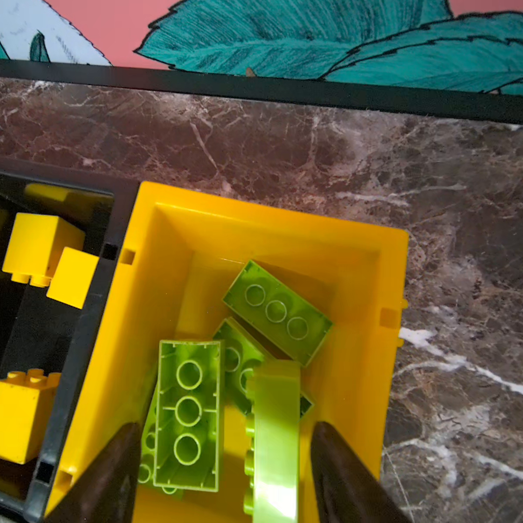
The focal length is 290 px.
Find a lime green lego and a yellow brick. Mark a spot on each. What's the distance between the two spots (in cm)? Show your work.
Lime green lego: at (271, 307), depth ≈ 18.3 cm
Yellow brick: at (76, 266), depth ≈ 18.5 cm
Offset in the image plane ≈ 12.5 cm
Depth offset = 18.5 - 18.3 = 0.2 cm
Straight-line distance = √(offset in the image plane² + depth offset²) = √(12.5² + 0.2²) = 12.5 cm
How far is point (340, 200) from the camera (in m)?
0.205
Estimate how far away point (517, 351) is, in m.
0.173
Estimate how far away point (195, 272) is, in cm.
20.2
